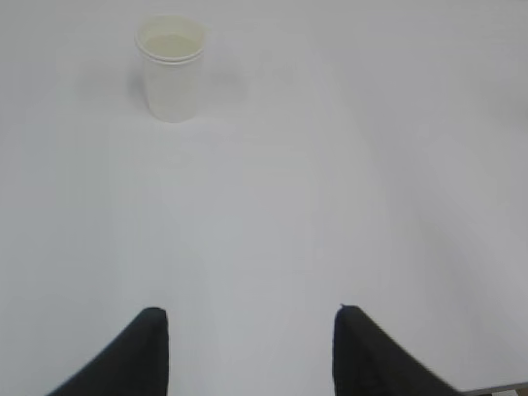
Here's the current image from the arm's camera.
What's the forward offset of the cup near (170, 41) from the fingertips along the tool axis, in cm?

Still 41.8 cm.

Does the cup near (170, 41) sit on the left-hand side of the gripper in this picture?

Yes

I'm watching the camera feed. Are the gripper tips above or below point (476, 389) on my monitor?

In the image, the gripper tips are above point (476, 389).

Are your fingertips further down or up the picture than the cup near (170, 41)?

In the picture, the fingertips appear further down.

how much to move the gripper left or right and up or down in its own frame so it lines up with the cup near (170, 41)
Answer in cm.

Move 7.9 cm left and 6.5 cm up.

